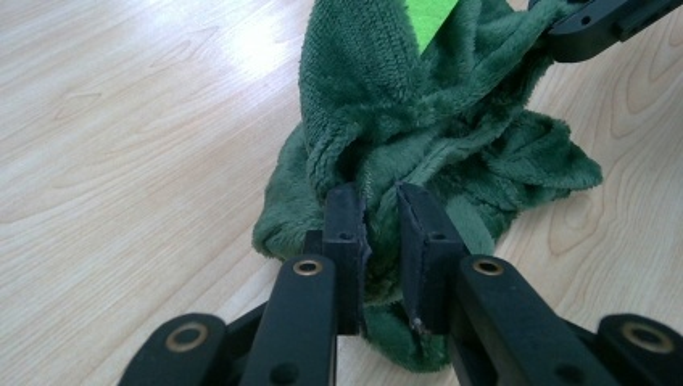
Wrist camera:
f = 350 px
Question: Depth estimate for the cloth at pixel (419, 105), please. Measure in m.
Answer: 0.103 m

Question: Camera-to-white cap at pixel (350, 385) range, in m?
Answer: I don't see a white cap.

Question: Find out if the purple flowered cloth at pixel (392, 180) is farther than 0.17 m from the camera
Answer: I can't find the purple flowered cloth in this picture.

